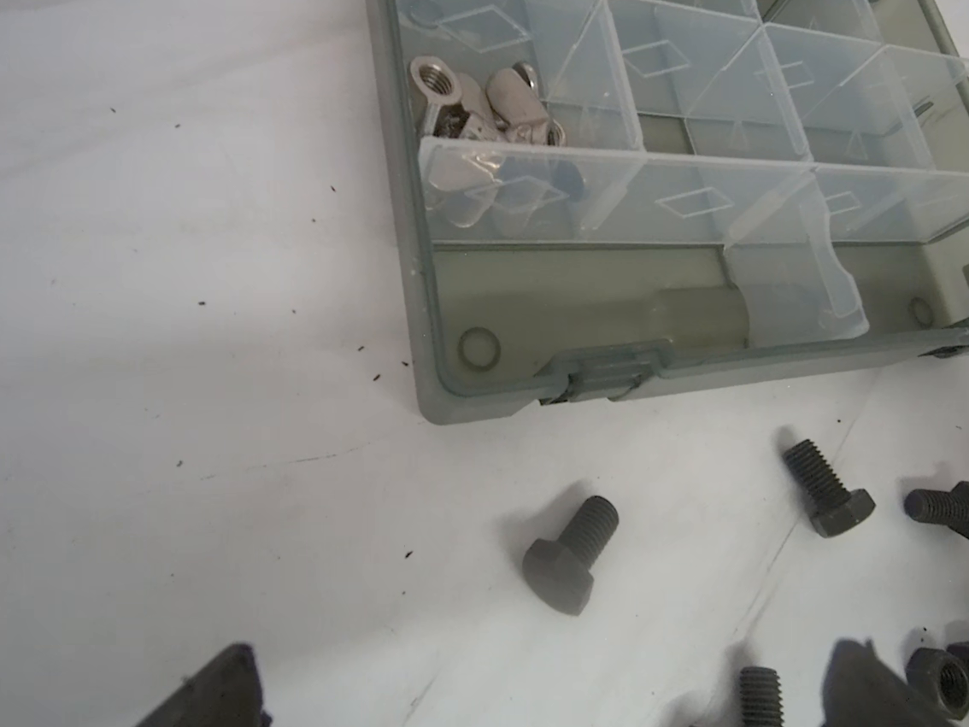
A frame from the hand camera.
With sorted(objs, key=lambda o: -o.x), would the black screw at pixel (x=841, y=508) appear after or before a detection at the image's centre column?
before
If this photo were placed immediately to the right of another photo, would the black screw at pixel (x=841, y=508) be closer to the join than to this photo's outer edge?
no
